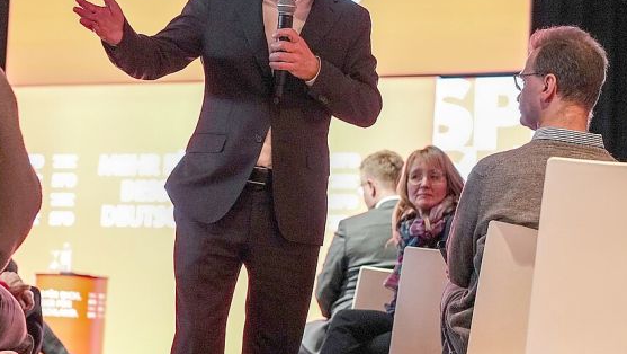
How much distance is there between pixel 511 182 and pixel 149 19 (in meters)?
5.17

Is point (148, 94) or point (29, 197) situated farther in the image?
point (148, 94)

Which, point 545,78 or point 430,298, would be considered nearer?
point 545,78

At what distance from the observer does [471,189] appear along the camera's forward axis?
102 inches

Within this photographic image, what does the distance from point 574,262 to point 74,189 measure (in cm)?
595

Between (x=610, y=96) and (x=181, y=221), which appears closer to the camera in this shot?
(x=181, y=221)

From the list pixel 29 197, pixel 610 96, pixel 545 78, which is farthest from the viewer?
pixel 610 96

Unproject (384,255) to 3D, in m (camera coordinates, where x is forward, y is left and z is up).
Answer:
(4.75, -0.30, -0.33)

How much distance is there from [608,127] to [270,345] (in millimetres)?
4259

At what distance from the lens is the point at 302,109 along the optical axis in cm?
288

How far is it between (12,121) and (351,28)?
47.6 inches

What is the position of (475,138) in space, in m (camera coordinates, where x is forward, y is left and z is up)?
(6.78, -0.97, 0.23)

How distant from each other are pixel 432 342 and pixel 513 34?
3.61 meters

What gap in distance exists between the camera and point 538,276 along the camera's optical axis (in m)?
2.12

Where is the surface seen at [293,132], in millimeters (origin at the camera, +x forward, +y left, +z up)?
(2847, 51, 112)

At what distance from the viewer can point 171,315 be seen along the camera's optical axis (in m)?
7.49

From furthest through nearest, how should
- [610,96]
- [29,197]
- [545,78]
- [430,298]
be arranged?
[610,96], [430,298], [545,78], [29,197]

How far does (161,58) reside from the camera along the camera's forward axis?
113 inches

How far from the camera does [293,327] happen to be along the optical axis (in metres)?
2.86

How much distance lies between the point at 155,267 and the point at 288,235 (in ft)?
15.8

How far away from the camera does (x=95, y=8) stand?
8.64 ft

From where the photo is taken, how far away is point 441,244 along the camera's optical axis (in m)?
3.82

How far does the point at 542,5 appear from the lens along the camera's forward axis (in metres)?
6.72
